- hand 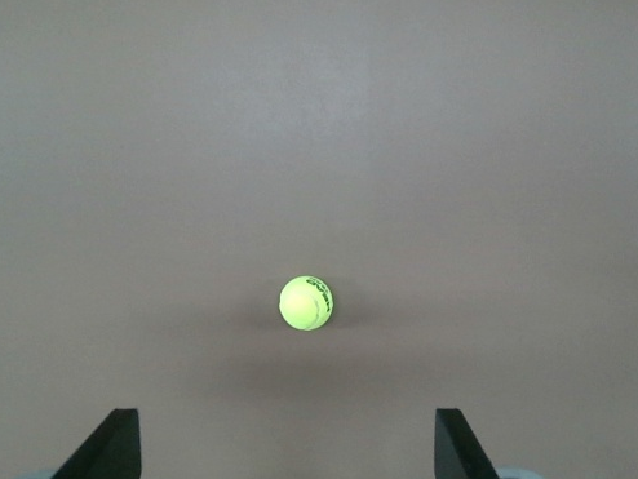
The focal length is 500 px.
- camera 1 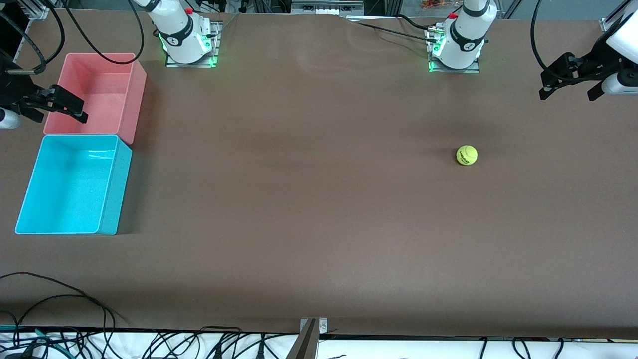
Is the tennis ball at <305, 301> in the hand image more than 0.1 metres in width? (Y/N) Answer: N
